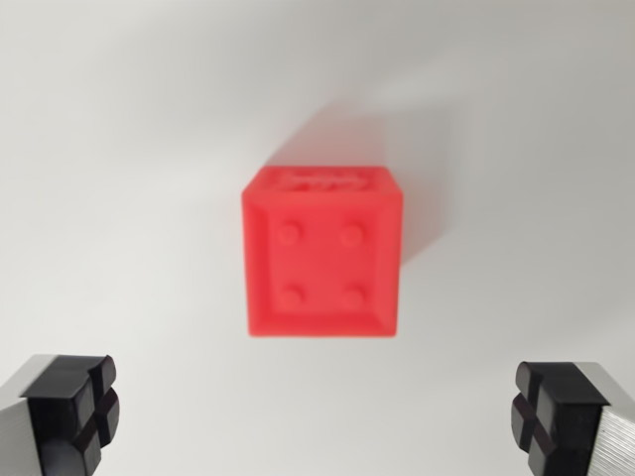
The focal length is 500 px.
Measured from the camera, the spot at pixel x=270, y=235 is 16.9 centimeters away.
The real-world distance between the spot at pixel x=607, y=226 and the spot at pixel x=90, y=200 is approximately 22.2 centimeters.
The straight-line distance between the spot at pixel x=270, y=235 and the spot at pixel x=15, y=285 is 13.7 centimeters.
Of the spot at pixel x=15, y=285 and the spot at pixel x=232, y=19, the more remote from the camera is the spot at pixel x=15, y=285.
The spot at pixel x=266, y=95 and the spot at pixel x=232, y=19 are 3.1 centimeters apart.
